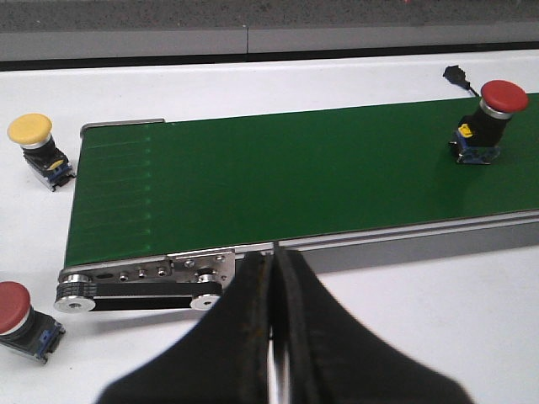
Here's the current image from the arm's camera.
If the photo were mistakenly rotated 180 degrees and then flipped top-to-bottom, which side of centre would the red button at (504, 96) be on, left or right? Left
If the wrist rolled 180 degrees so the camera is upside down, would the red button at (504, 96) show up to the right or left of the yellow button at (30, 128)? Left
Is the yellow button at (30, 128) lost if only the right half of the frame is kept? Yes
